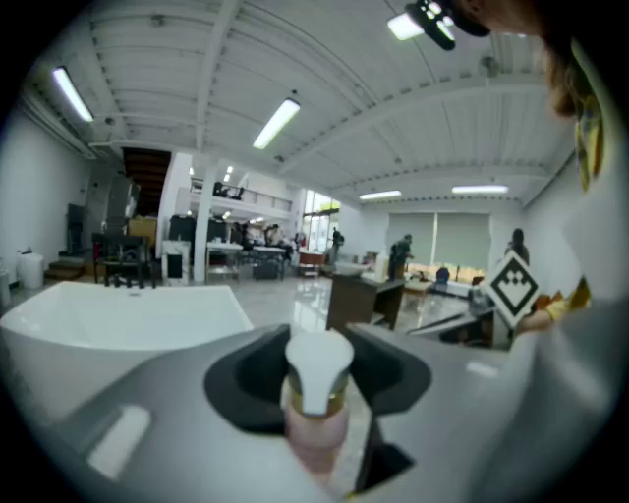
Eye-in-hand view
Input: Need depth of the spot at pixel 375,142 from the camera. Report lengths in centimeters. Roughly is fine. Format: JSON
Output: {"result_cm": 210}
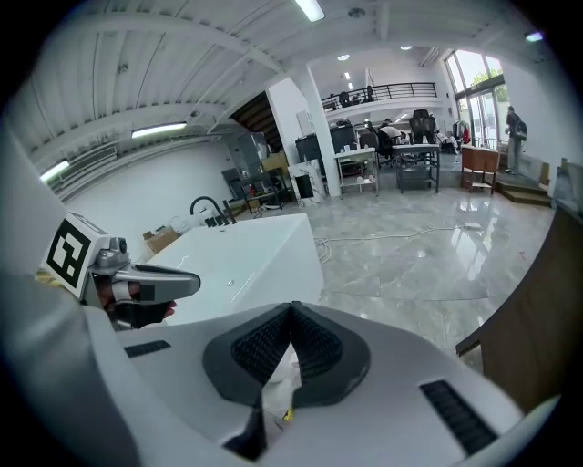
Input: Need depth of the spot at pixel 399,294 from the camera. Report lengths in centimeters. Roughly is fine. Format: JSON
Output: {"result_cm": 68}
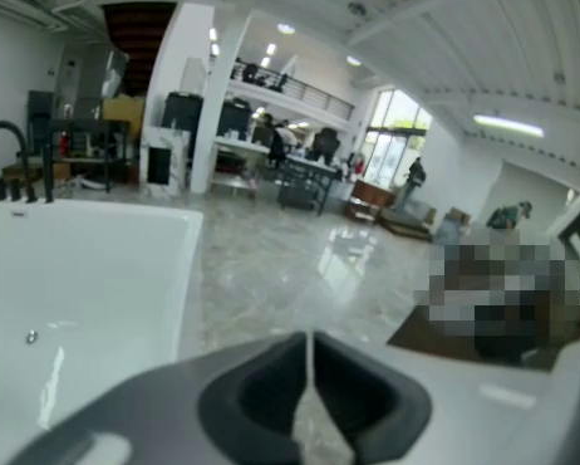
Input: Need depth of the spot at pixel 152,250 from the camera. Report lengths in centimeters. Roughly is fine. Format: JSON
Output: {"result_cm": 43}
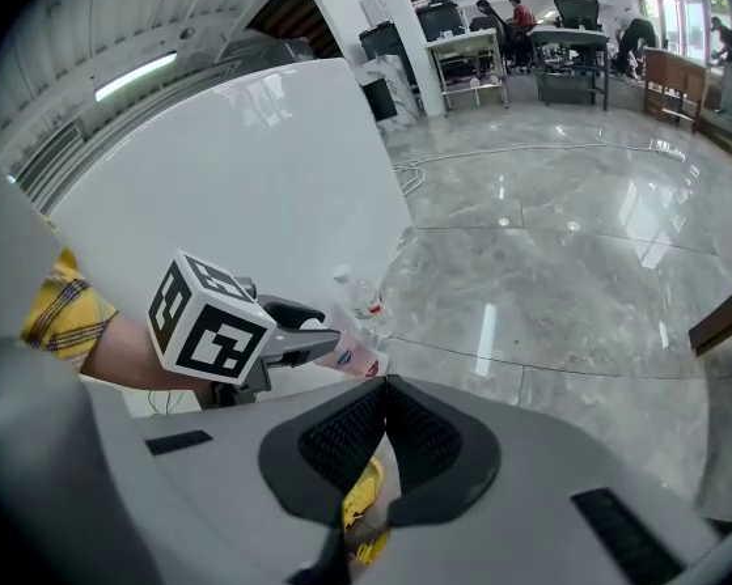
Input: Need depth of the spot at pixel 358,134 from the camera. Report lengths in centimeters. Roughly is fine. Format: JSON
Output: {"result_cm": 41}
